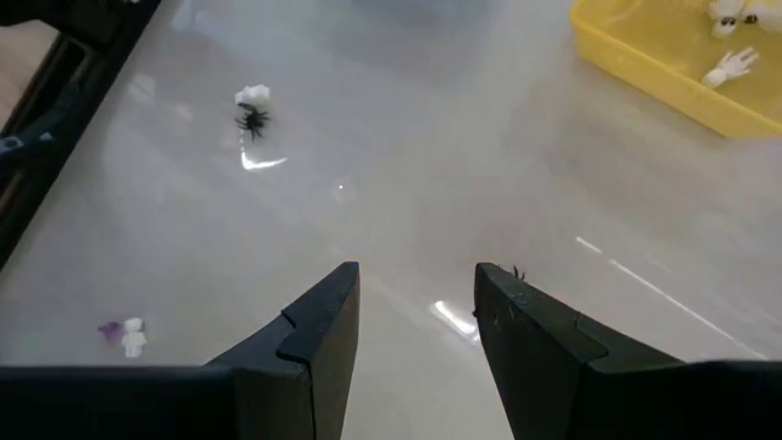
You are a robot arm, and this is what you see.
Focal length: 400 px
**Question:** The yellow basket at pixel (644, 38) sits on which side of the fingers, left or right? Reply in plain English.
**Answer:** To reach the yellow basket, the hand has to go right.

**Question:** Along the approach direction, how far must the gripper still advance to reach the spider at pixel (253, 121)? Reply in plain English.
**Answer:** The approach-axis offset between the TCP and the spider at pixel (253, 121) is 277 mm.

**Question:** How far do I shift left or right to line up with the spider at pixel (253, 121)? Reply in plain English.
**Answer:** Measured left/right from the fingertips, the spider at pixel (253, 121) sits 136 mm left.

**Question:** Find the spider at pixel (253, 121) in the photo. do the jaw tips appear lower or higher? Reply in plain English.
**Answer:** In the photo, the jaw tips appear lower than the spider at pixel (253, 121).

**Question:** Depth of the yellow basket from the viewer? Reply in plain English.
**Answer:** Along the camera's viewing axis, the yellow basket is 288 mm out.

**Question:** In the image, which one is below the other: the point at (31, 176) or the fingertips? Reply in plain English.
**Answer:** In the image, the fingertips are below the point at (31, 176).

